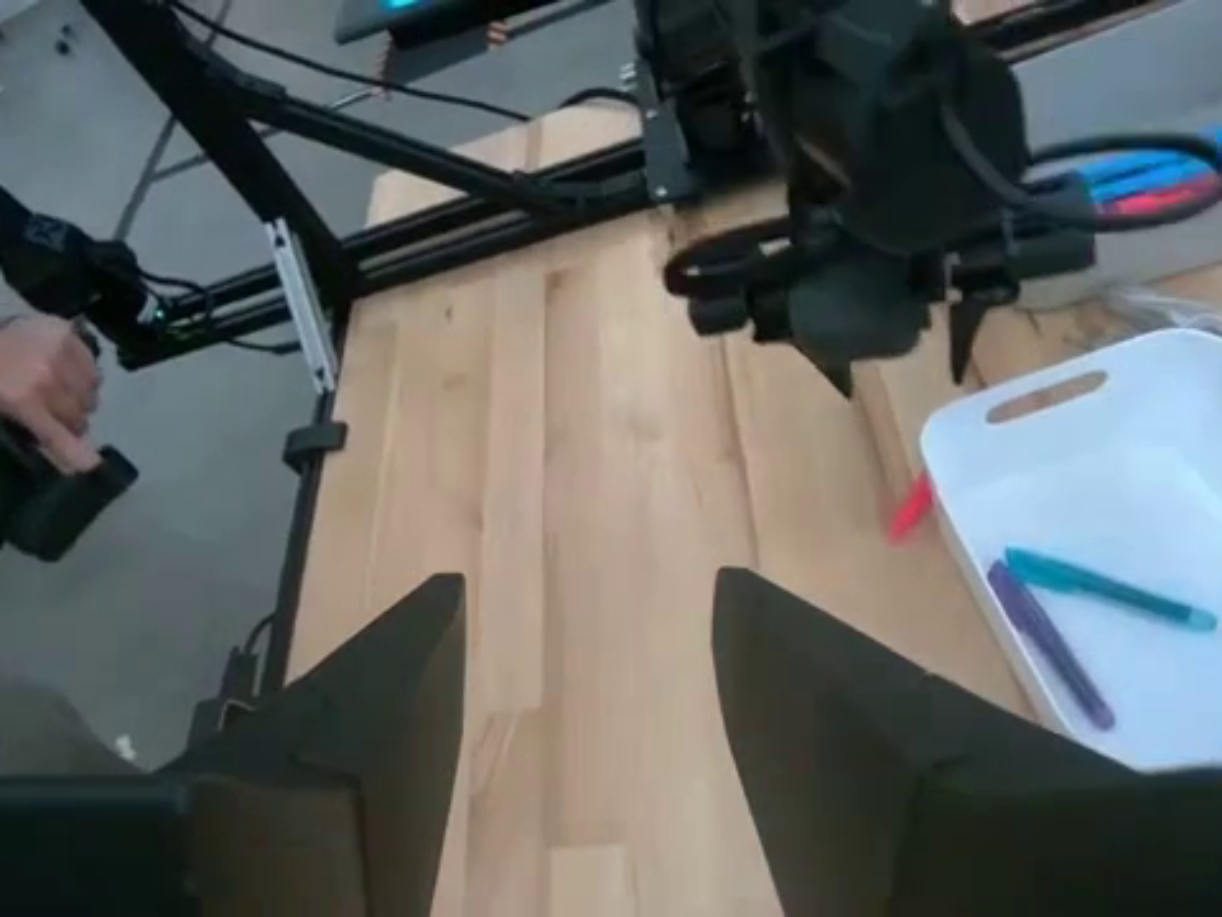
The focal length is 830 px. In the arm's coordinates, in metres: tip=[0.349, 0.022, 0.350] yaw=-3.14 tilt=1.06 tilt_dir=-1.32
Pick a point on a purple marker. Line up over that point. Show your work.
Purple marker: at (1019, 602)
Spot straight below the gripper: below the picture
Error right in the picture ≈ 0.116 m
Error up in the picture ≈ 0.145 m
Picture right, in the arm's axes = (cos(yaw), sin(yaw)) = (cos(-3.14), sin(-3.14)) = (-1.000, -0.002)
Picture up, in the arm's axes = (-sin(yaw), cos(yaw)) = (0.002, -1.000)
Move = error right · picture right + error up · picture up = 0.116 · (-1.000, -0.002) + 0.145 · (0.002, -1.000) = (-0.116, -0.145) m
Goal = tip + move = (0.349, 0.022) + (-0.116, -0.145) = (0.233, -0.123) m
Length of the move = √((-0.116)² + (-0.145)²) = 0.186 m
Lined up before moving (within 0.02 m)? 0.186 ≥ 0.02, so no
